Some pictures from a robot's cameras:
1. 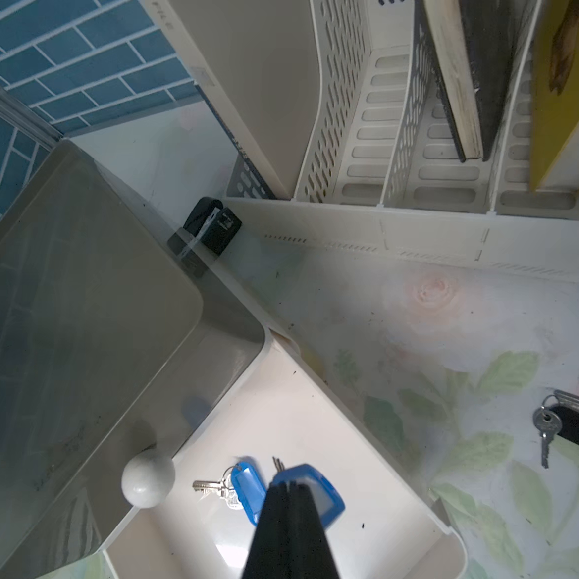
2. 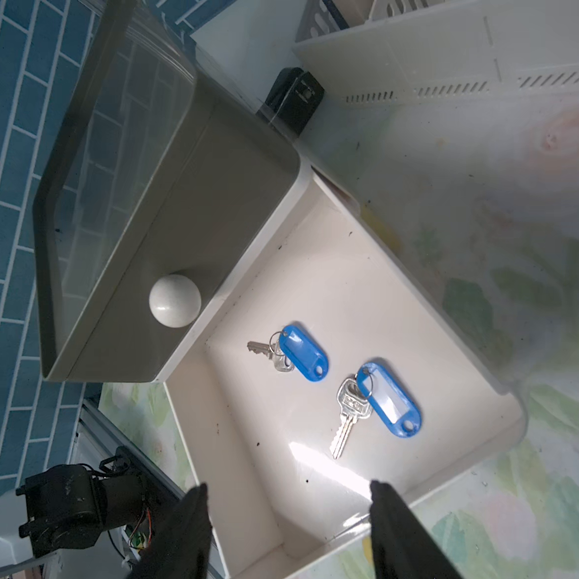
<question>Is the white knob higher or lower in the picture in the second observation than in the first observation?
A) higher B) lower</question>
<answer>A</answer>
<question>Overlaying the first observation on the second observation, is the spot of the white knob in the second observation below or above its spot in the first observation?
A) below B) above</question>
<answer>B</answer>
